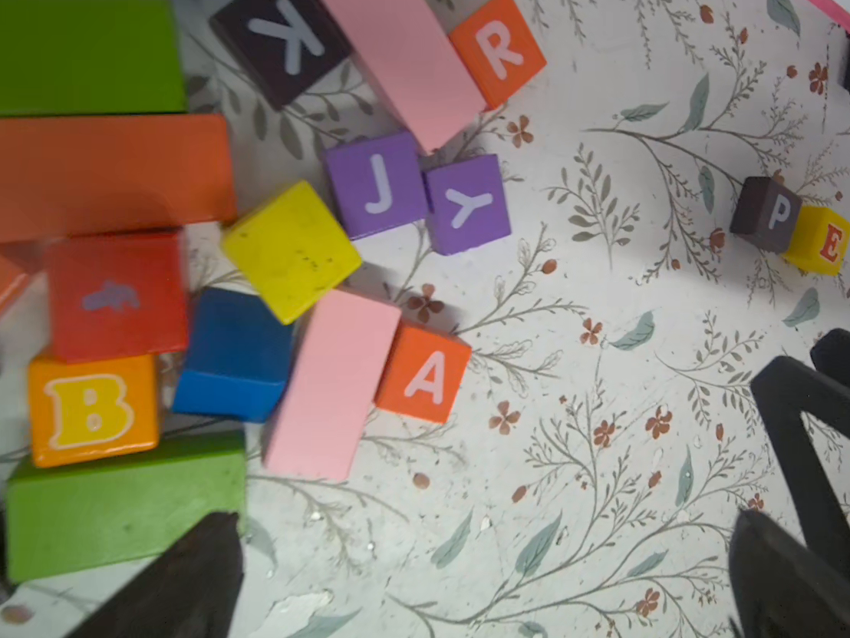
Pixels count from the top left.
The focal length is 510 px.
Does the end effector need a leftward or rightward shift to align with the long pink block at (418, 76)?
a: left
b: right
a: left

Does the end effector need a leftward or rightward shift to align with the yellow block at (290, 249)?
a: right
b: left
b: left

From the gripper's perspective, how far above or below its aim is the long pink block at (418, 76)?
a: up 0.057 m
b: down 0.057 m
a: up 0.057 m

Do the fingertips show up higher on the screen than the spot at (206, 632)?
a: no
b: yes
b: yes

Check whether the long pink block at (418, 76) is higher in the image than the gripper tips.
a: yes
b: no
a: yes

